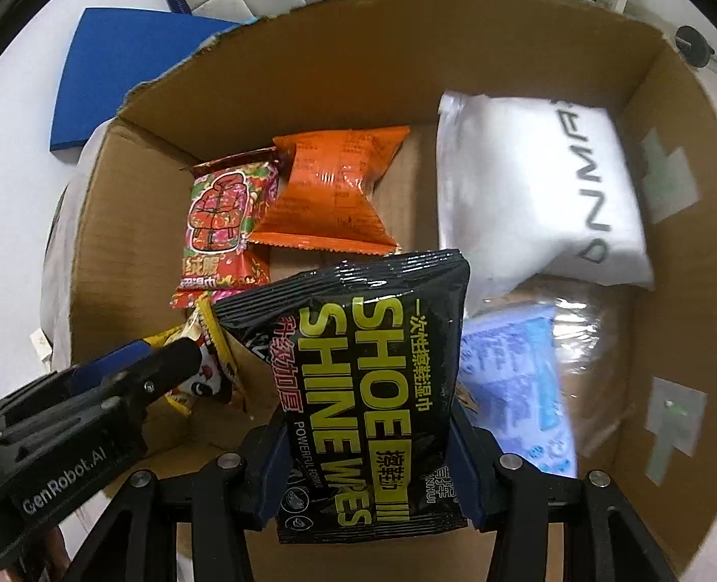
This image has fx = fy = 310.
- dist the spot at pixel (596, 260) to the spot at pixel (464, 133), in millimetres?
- 85 mm
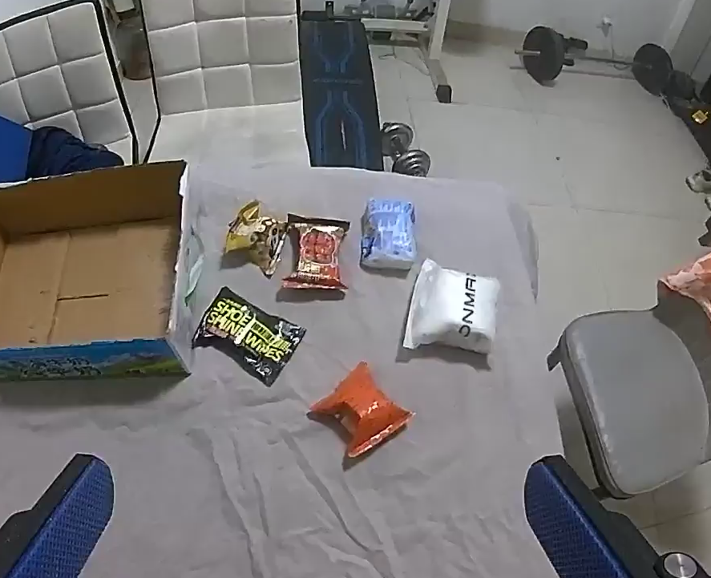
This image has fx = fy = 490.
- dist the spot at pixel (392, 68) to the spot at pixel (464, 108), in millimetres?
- 393 mm
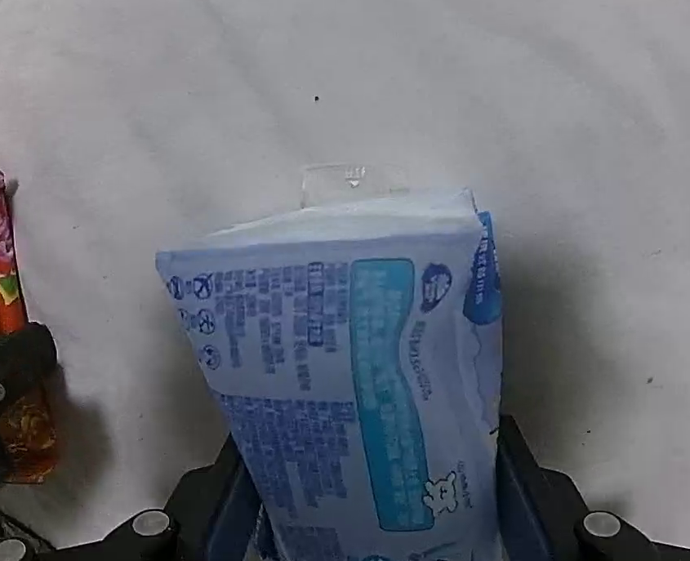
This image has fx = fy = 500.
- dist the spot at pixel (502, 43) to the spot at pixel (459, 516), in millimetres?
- 99 mm
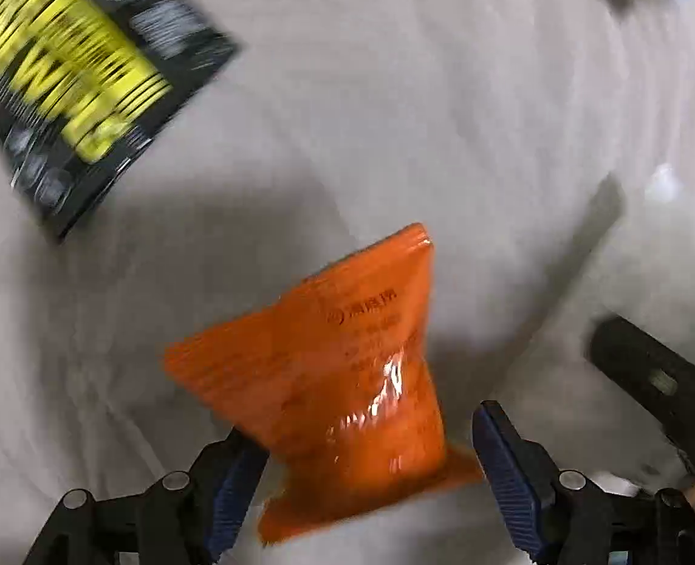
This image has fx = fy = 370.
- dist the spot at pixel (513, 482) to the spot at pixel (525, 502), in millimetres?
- 7 mm
